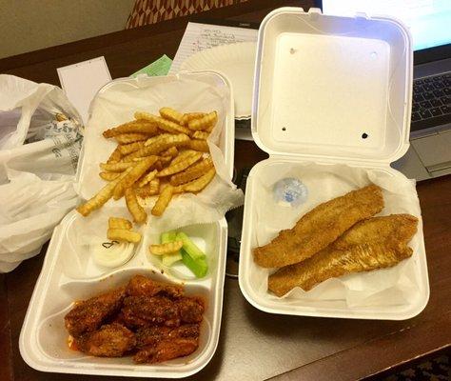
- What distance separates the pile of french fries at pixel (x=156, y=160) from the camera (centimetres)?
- 79.1cm, roughly.
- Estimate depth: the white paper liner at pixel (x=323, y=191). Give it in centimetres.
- Depth: 79.8cm.
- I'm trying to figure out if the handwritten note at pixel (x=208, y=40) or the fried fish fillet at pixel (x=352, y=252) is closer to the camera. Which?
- Going with the fried fish fillet.
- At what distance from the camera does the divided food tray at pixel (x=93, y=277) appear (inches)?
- Somewhere near 29.5in.
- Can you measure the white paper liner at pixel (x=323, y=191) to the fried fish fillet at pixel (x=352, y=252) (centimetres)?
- ~10.8cm
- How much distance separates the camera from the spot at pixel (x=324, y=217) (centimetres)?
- Maybe 74.2cm.
